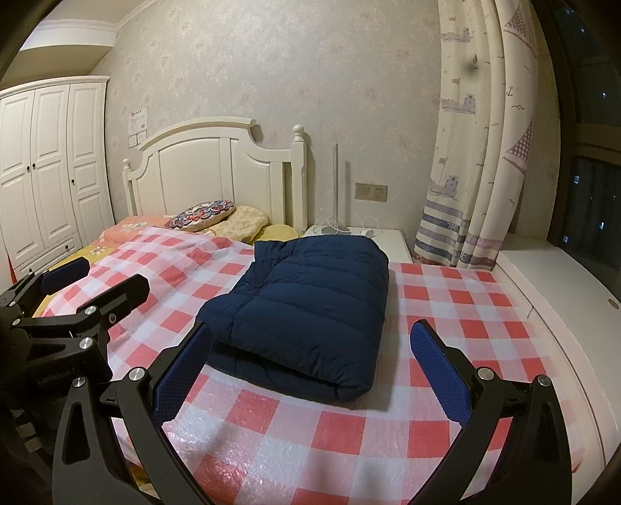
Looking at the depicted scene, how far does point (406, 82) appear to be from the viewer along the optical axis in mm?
928

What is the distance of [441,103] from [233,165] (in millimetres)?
1150

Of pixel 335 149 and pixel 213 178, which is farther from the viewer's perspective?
pixel 213 178

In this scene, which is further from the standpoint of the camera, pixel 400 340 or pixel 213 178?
pixel 213 178

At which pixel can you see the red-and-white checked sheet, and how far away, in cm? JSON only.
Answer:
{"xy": [446, 307], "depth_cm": 44.1}

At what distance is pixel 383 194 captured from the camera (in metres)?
1.226

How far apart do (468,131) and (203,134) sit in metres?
1.406

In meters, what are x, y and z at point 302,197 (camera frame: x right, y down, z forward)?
(-0.056, -0.315, 1.272)

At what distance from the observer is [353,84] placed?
100.2 centimetres

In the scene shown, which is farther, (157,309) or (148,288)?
(157,309)

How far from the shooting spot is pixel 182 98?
117.2cm

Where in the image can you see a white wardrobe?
(50, 175)

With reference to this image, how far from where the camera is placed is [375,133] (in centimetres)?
109.5

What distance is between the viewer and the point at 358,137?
3.685ft

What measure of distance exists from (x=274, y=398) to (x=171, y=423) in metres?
0.154

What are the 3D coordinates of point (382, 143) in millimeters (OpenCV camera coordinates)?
(360, -586, 1111)

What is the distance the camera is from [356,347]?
25.3 cm

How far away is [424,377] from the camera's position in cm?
29.7

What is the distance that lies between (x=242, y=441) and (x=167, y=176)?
5.578 feet
